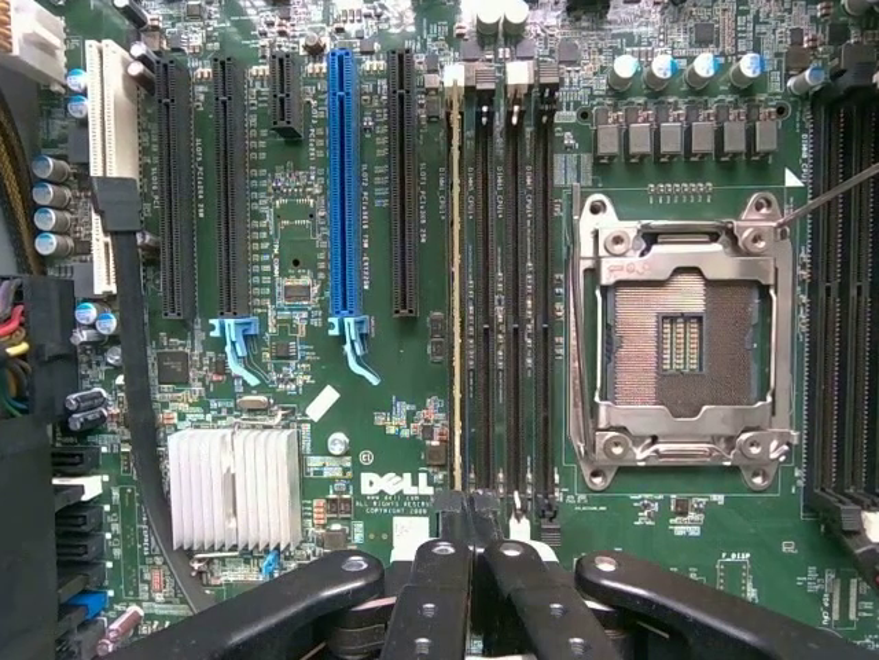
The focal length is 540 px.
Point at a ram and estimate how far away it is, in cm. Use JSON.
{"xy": [456, 275], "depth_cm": 18.3}
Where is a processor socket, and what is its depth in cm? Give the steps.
Position in the image: (684, 344)
Opposite edges: (680, 222), (684, 465)
Span in the image = √((684 - 680)² + (465 - 222)²) = 243 px
Real span ≈ 8.3 cm
Depth = focal length · real span / span in the image = 540 · 8.3 / 243 = 18.4 cm
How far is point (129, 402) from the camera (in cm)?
19.1
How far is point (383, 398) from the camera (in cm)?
19.6
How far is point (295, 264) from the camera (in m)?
0.195
